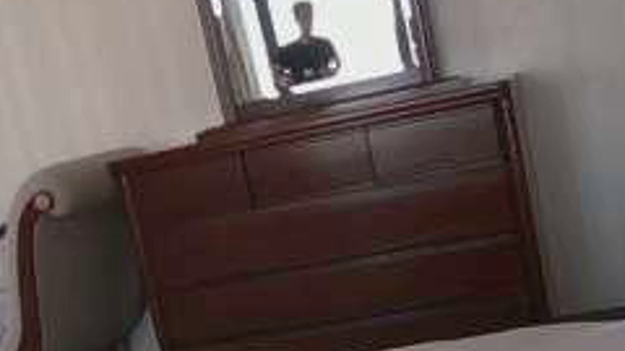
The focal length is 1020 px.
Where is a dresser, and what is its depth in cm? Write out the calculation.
Location: (339, 230)
Edge pixels: (142, 264), (529, 197)
Span in pixels = sqrt((529 - 142)^2 + (264 - 197)^2) = 393 px
Physical span: about 113.3 cm
Depth = focal length * physical span / span in pixels = 1020 * 113.3 / 393 = 294.1 cm
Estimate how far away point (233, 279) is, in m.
2.949
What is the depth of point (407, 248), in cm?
282.2
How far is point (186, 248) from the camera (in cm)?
295.6
